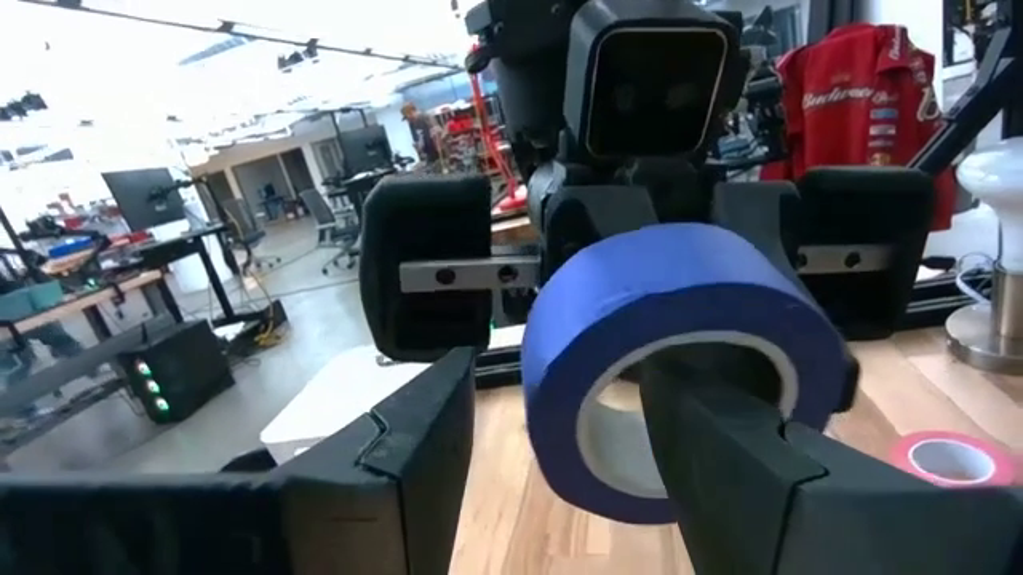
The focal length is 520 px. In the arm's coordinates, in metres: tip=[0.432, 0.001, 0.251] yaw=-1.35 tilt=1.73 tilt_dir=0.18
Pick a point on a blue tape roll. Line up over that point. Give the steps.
Blue tape roll: pixel (673, 285)
Where the gripper would land: (562, 381)
Gap right in the picture ≈ 0.021 m
Gap up in the picture ≈ -0.019 m, after correcting for the viewing angle (in raw pixels, the point is above the landing spot)
Picture right, in the arm's axes = (cos(yaw), sin(yaw)) = (cos(-1.35), sin(-1.35)) = (0.219, -0.976)
Picture up, in the arm's axes = (-sin(yaw), cos(yaw)) = (0.976, 0.219)
Move = gap right × picture right + gap up × picture up = 0.021 × (0.219, -0.976) + (-0.019) × (0.976, 0.219) = (-0.014, -0.025) m
New position = tip + move = (0.432, 0.001) + (-0.014, -0.025) = (0.418, -0.024) m
Length of the move = √((-0.014)² + (-0.025)²) = 0.029 m
Lined up to begin with (within 0.02 m)? 0.029 ≥ 0.02, so no
